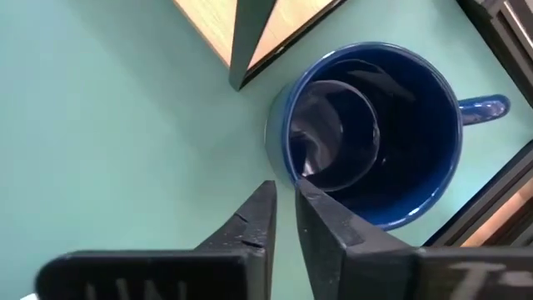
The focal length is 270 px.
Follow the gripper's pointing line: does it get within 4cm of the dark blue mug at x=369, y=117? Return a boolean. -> False
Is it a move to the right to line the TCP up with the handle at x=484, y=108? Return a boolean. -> True
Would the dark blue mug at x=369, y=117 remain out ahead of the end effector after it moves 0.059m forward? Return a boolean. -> True
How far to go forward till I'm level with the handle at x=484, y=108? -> 3.4in
